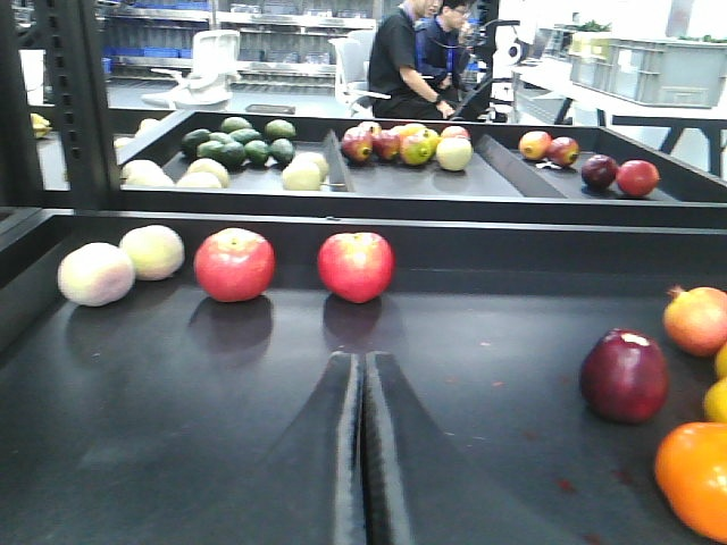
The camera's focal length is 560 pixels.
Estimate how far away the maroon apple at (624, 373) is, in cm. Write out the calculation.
True size ~ 8.7 cm
Opposite edges: (619, 423), (630, 329)
Size in the image = sqrt((630 - 619)**2 + (423 - 329)**2) = 95 px
Depth = focal length * true size / size in the image = 560 * 8.7 / 95 = 51.3 cm
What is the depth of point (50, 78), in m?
0.756
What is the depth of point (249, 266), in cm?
69.6
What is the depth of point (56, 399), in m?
0.537
